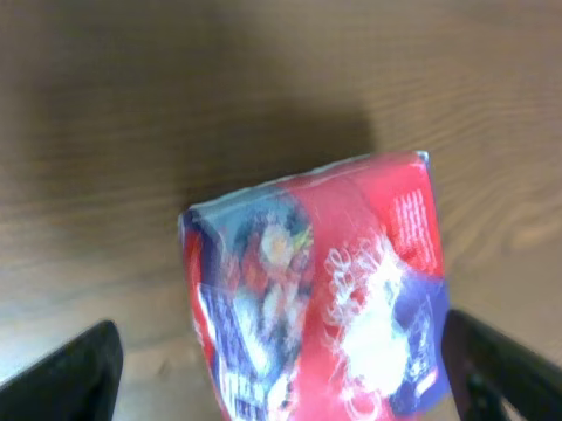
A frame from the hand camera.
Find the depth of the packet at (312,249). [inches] roughly 6.1 inches
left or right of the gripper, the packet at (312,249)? right
